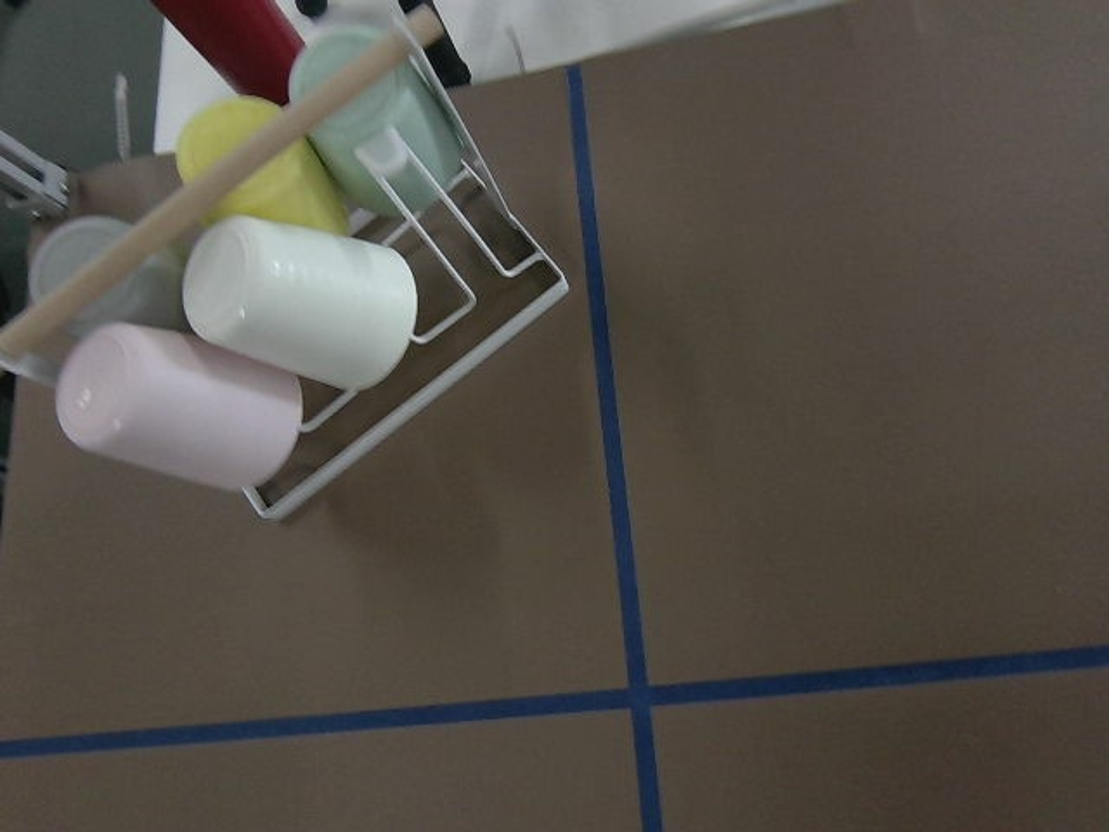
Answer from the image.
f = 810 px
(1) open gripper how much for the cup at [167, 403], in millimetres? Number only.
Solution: 53
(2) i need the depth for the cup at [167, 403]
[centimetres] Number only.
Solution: 30.0
